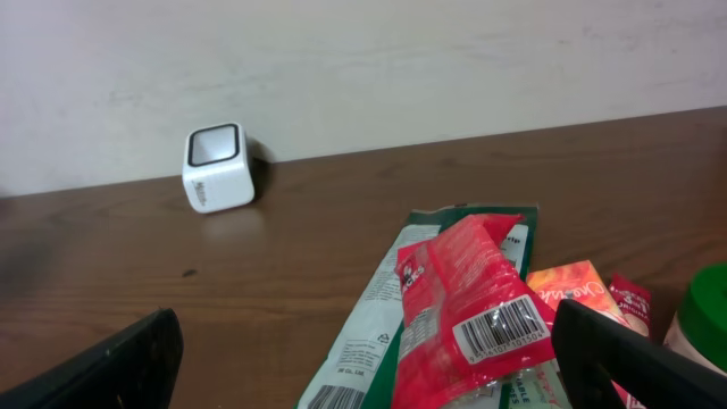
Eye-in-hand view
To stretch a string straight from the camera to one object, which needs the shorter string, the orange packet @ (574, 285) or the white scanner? The orange packet.
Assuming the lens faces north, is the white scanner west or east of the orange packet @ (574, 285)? West.
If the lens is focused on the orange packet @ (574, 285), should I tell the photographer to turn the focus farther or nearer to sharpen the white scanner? Farther.
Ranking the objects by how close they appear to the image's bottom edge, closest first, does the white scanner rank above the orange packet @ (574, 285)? No.
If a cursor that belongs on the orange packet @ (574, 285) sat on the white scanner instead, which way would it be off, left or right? Left.
